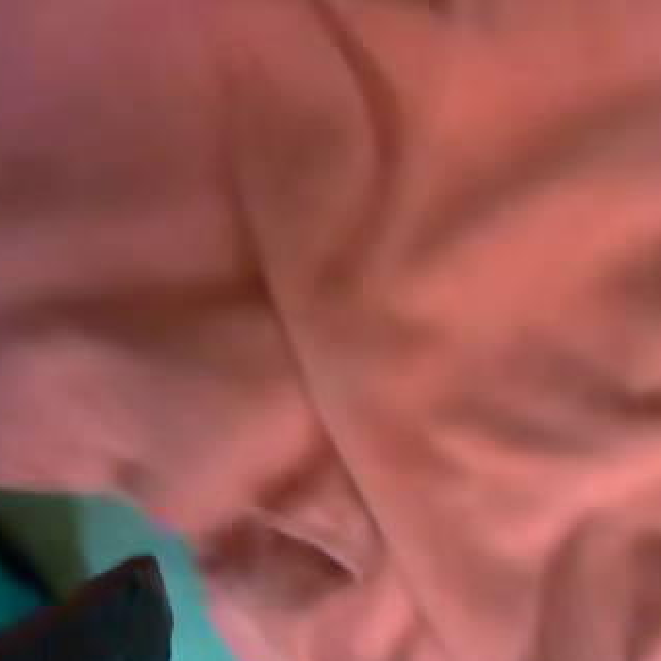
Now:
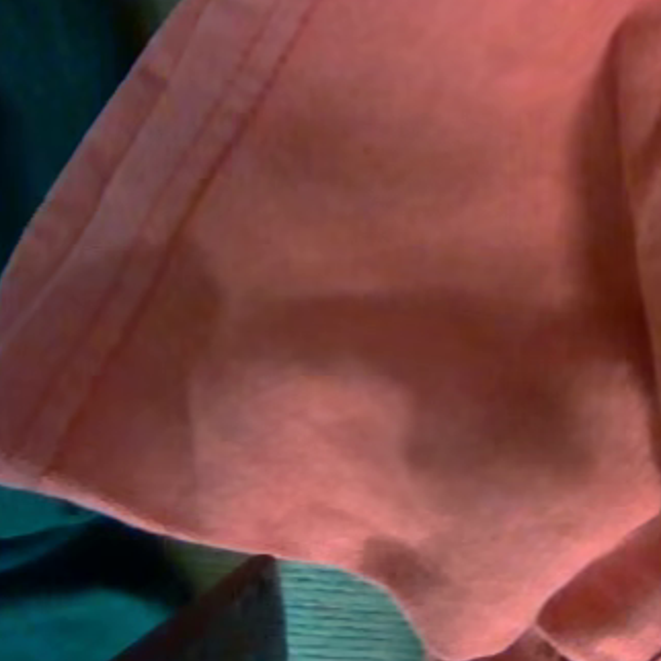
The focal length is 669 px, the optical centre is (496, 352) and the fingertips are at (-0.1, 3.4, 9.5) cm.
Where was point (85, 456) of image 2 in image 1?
out of view
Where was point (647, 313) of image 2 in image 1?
[264, 272]
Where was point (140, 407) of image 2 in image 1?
out of view
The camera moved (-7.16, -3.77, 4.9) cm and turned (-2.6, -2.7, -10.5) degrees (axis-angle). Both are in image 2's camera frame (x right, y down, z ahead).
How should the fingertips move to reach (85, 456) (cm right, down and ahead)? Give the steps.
In image 1: out of view, so can't triangulate
Depth ≈ 12.5 cm
Right of the camera = (x - centre x) × depth / focal length = (85 - 496) × 12.5 / 669 = -7.7 cm
Down from the camera = (y - centre y) × depth / focal length = (456 - 352) × 12.5 / 669 = 1.9 cm
From the fingertips = (right, down, depth) - fingertips = (-7.7, 1.9, 12.5) - (-0.1, 3.4, 9.5) = (-7.6, -1.5, 3.0) cm
Is that point where the fingertips would close? no
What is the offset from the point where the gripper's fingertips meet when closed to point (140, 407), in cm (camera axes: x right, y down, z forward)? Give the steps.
In image 1: out of view, so can't triangulate
Depth ≈ 12.9 cm
Right of the camera = (x - centre x) × depth / focal length = (140 - 496) × 12.9 / 669 = -6.9 cm
Down from the camera = (y - centre y) × depth / focal length = (407 - 352) × 12.9 / 669 = 1.1 cm
From the fingertips = (right, down, depth) - fingertips = (-6.9, 1.1, 12.9) - (-0.1, 3.4, 9.5) = (-6.8, -2.3, 3.4) cm
Is that point where the fingertips would close? no
